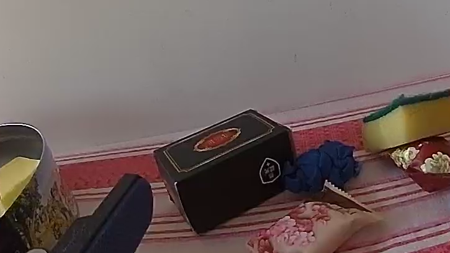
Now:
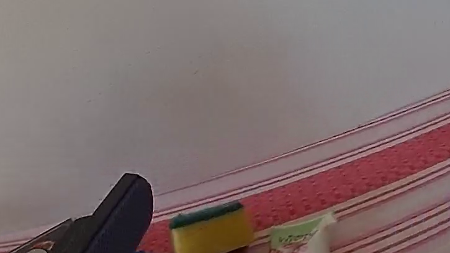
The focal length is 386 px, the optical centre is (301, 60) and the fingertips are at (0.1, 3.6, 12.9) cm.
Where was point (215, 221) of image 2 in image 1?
[434, 103]
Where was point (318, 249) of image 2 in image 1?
out of view
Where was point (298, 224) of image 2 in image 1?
out of view
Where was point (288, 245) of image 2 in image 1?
out of view
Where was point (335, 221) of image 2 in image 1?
out of view
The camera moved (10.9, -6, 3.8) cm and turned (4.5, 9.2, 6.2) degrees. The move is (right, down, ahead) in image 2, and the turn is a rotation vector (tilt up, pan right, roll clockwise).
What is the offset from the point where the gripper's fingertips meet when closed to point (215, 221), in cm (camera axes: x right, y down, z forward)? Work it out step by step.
Match in image 1: (434, 103)
Lens distortion: too large to triangulate
Depth ≈ 23.2 cm
Right of the camera ≈ -5.6 cm
Down from the camera ≈ 10.5 cm
Offset = (right, down, depth) − fingertips = (-5.6, 10.5, 23.2) − (0.1, 3.6, 12.9) = (-5.7, 6.9, 10.3) cm
Between the fingers? no
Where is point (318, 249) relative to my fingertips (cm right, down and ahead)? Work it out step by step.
Match in image 1: out of view, so can't triangulate
Depth ≈ 23.2 cm
Right of the camera ≈ 1.1 cm
Down from the camera ≈ 12.4 cm
Offset = (right, down, depth) − fingertips = (1.1, 12.4, 23.2) − (0.1, 3.6, 12.9) = (1.0, 8.8, 10.3) cm
Between the fingers? no
